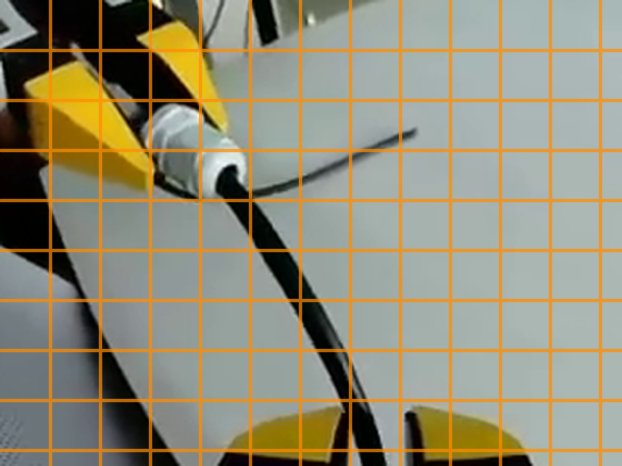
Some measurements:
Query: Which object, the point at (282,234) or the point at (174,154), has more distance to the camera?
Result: The point at (282,234).
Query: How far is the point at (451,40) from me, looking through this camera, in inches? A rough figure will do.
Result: 22 inches.
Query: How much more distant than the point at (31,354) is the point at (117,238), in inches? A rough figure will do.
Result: 5 inches.
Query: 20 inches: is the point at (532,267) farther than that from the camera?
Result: No.
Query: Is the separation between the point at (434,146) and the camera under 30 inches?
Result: Yes.
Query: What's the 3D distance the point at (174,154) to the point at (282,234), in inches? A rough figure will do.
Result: 10 inches.
